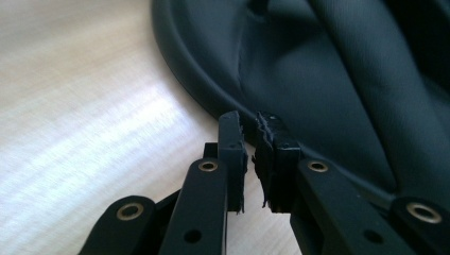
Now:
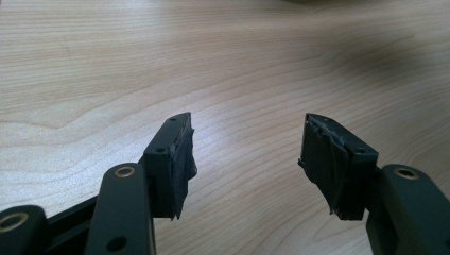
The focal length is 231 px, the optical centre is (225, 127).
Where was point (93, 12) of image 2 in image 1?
out of view
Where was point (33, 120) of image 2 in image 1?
out of view
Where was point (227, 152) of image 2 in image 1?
out of view
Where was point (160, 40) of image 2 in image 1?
out of view
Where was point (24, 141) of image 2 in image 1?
out of view
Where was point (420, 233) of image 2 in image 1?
on the gripper
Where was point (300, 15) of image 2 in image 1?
out of view
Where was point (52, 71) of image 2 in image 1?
out of view
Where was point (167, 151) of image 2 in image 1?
on the gripper
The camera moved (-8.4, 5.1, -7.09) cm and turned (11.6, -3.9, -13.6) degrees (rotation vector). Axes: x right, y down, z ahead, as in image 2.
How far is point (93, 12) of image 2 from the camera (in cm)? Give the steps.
Match in image 1: out of view, so can't triangulate
Estimated depth ~ 16.2 cm
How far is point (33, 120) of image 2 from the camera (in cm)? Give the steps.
Match in image 1: out of view, so can't triangulate
Estimated depth ~ 12.4 cm
